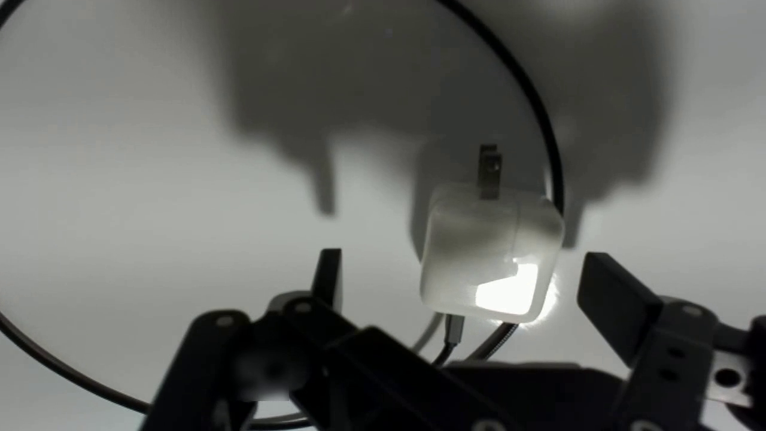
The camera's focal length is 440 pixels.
<question>What width must the gripper clear to close on the small white charger block at (493, 238)? Tell me briefly.</question>
<answer>Maybe 45 mm.</answer>
